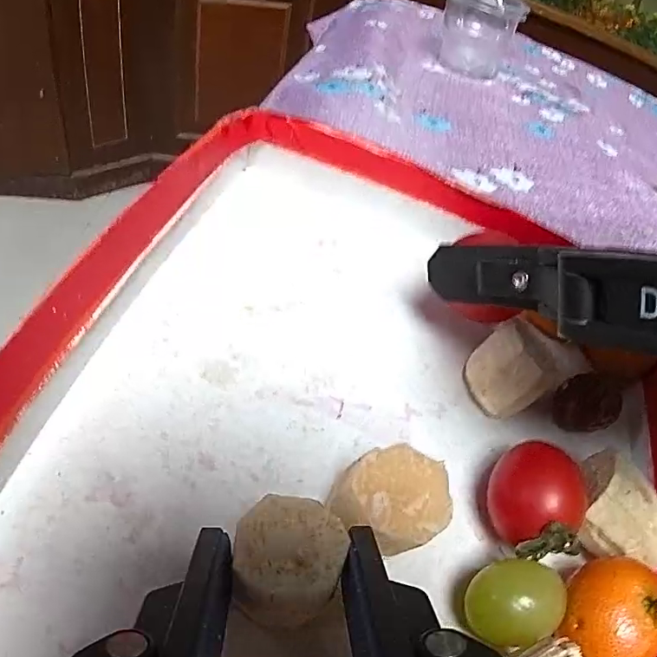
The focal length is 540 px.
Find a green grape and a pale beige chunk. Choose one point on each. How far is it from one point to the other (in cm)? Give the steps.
Green grape: pixel (515, 598), depth ≈ 11.5 cm
Pale beige chunk: pixel (394, 489), depth ≈ 12.7 cm
Difference in the image plane ≈ 3.9 cm
Depth difference = 12.7 − 11.5 = 1.2 cm
Distance = √(difference in the image plane² + depth difference²) = √(3.9² + 1.2²) = 4.1 cm
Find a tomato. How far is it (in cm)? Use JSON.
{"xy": [534, 481], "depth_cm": 12.8}
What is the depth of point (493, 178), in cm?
28.1
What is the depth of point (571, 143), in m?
0.337
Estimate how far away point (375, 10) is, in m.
0.451
